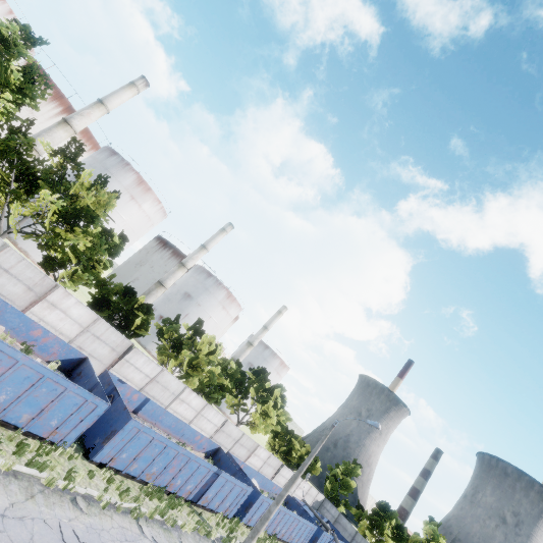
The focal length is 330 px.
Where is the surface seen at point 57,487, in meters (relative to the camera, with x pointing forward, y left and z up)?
(11.47, 7.19, -7.30)

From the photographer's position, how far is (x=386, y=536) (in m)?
43.1

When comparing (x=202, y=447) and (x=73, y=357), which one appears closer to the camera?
(x=73, y=357)

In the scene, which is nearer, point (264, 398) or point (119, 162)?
point (264, 398)

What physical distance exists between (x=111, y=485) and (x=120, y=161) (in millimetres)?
42787

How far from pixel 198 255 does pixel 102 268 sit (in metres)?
31.8

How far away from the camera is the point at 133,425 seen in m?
14.8

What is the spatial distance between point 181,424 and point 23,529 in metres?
13.3

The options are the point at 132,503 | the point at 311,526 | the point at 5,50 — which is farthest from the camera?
the point at 311,526

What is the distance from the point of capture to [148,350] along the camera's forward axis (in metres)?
56.5

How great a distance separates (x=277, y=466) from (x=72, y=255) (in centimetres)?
2883

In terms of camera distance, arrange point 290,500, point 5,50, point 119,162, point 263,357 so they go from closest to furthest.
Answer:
point 5,50, point 290,500, point 119,162, point 263,357

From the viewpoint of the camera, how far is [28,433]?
12468 millimetres

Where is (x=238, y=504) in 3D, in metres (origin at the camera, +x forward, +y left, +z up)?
(21.18, 2.07, -15.09)

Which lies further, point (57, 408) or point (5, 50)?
point (5, 50)

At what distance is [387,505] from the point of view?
147 ft

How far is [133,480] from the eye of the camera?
1589 cm

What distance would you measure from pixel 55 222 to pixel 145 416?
12.1m

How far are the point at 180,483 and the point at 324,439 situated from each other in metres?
8.53

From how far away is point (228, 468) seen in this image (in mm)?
23332

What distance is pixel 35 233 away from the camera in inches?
798

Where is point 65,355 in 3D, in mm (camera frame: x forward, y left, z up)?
(16439, 9909, -4051)

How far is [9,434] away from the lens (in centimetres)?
1157
